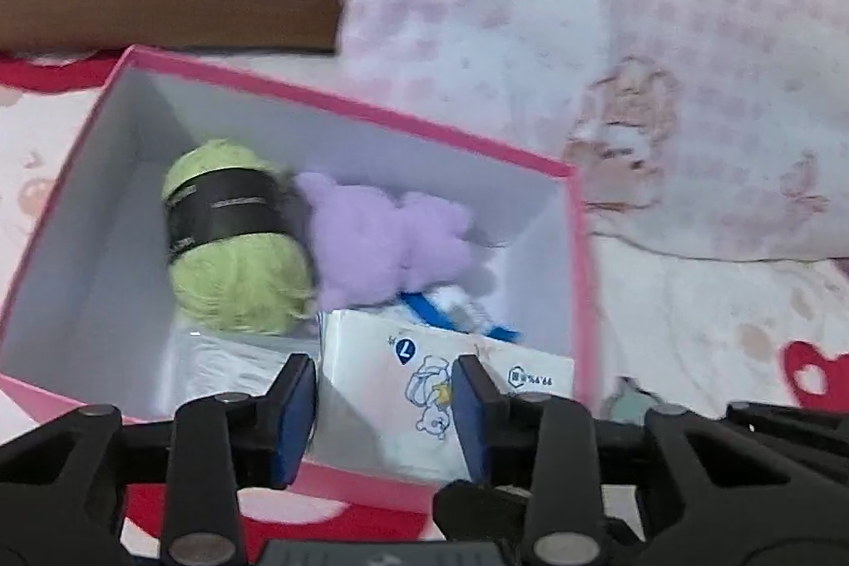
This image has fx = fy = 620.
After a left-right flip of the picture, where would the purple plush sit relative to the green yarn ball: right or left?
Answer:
left
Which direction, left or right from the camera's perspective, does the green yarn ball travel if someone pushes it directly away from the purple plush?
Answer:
left
